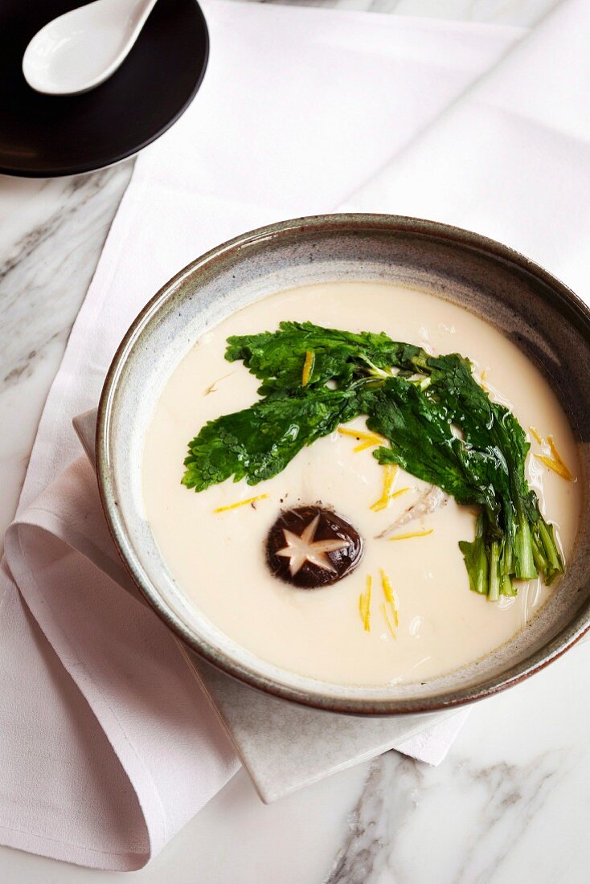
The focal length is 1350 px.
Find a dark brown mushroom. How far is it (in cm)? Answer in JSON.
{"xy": [313, 547], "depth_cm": 53.2}
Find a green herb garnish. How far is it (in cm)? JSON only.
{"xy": [397, 417], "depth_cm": 56.1}
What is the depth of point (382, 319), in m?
0.592
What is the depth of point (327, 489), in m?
0.552
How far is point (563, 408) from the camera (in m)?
0.578
